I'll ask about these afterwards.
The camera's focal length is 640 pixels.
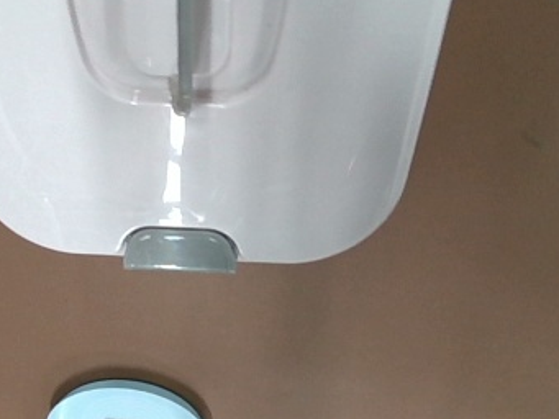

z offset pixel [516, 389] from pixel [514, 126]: 17.1 cm
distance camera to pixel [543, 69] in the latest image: 47.5 cm
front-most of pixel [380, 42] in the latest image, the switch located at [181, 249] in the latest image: pixel [380, 42] in the latest image
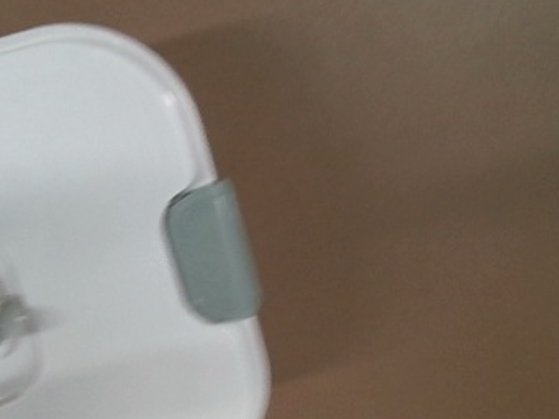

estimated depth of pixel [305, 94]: 44.2 cm
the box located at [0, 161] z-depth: 27.6 cm
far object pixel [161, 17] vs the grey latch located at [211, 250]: pixel [161, 17]
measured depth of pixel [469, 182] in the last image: 46.6 cm
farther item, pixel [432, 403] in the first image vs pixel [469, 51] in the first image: pixel [432, 403] in the first image
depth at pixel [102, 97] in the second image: 27.7 cm
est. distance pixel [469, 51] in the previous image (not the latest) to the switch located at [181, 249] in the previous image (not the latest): 25.4 cm
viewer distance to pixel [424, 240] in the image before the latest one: 55.9 cm
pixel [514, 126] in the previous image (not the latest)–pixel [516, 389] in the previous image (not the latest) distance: 30.8 cm
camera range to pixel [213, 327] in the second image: 30.0 cm
